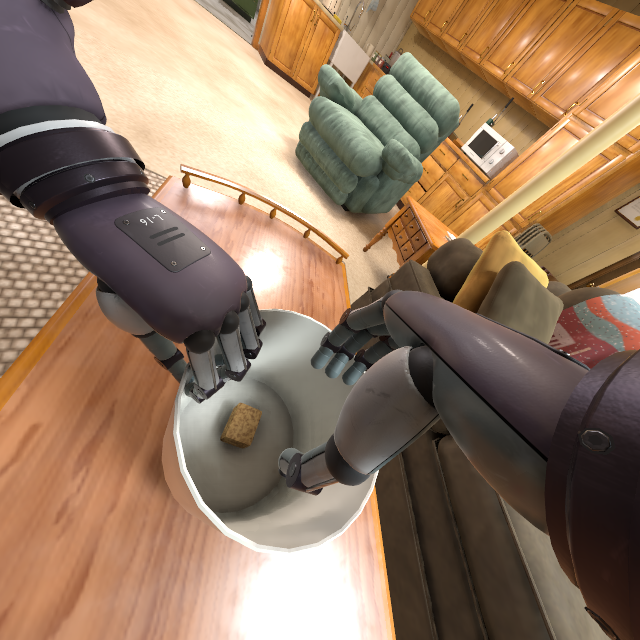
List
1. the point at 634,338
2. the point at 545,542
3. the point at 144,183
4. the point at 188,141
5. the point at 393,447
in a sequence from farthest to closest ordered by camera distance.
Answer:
the point at 188,141, the point at 634,338, the point at 545,542, the point at 144,183, the point at 393,447

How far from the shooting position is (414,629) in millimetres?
542

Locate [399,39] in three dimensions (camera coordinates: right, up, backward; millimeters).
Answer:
(1333, 4703, -3767)

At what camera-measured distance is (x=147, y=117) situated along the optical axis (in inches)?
47.21

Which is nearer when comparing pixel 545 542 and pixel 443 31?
pixel 545 542

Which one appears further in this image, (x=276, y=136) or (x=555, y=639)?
(x=276, y=136)

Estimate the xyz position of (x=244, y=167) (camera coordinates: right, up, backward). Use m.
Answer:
(-0.497, 1.003, -1.478)

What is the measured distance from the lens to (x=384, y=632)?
1.029 ft

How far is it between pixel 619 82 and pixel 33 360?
11.160 ft

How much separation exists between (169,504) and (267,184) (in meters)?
1.711

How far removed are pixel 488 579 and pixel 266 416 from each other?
57.4 cm

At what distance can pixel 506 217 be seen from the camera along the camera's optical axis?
0.934 m

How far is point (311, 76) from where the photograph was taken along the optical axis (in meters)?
3.394

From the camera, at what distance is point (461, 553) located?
50.4 cm

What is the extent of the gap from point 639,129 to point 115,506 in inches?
126.07

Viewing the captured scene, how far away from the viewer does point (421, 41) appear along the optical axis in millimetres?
3506

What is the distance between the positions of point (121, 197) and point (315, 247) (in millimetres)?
629

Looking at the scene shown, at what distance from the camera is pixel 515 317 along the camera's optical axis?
2.089ft

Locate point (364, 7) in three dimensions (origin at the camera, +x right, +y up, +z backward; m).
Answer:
(0.664, 4.665, -3.354)

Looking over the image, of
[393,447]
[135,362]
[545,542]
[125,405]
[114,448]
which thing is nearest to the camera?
[393,447]

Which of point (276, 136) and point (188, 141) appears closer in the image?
point (188, 141)

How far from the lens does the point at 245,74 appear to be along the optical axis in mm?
2495

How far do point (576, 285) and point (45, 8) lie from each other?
3680 mm
